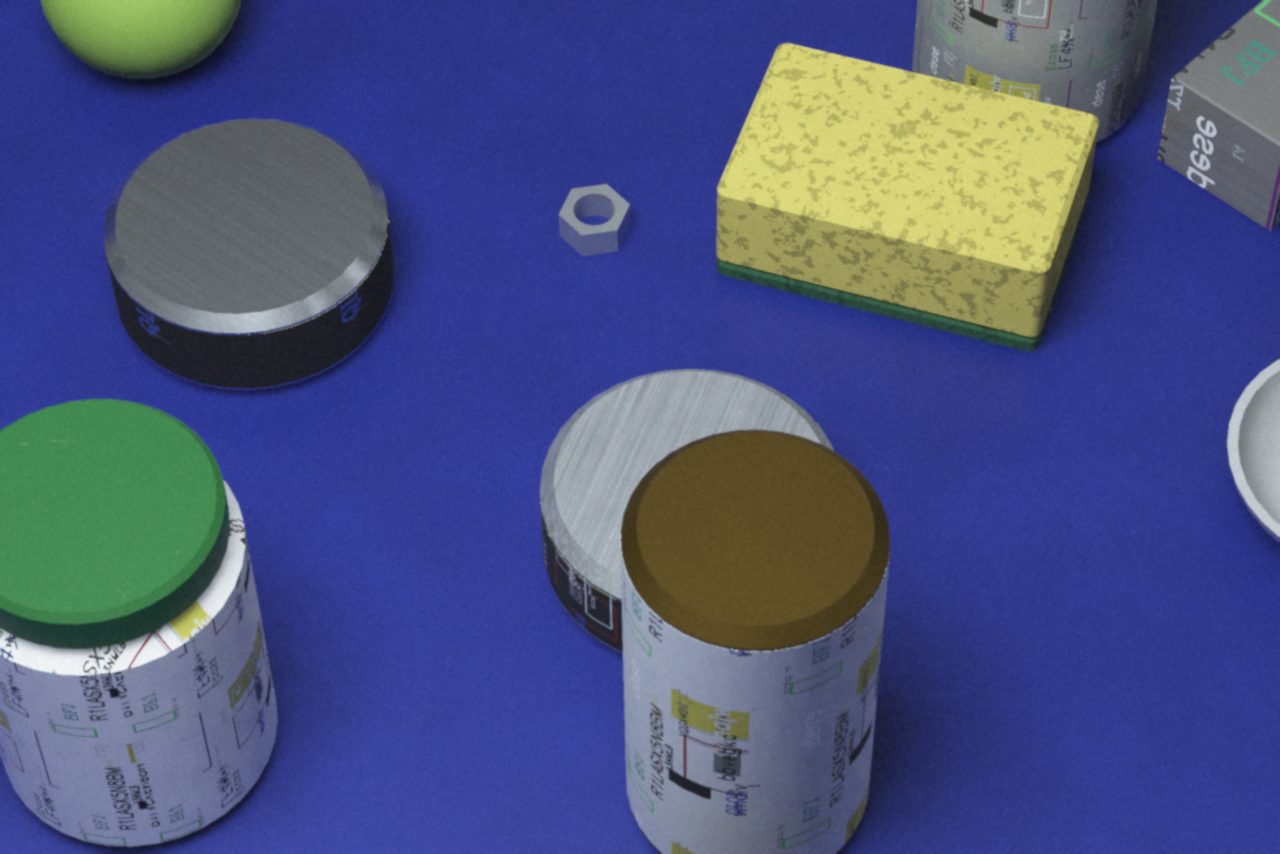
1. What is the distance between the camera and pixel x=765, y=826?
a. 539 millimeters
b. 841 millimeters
b.
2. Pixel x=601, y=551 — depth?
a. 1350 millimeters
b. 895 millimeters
b.
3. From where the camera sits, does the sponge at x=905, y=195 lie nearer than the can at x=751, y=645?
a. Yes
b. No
b.
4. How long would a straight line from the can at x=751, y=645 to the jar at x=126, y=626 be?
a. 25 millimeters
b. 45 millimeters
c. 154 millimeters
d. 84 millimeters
c.
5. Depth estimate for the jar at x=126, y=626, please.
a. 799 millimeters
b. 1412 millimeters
a.
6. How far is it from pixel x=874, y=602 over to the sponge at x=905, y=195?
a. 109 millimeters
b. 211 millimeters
b.
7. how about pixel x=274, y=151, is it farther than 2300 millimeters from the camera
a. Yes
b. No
b.
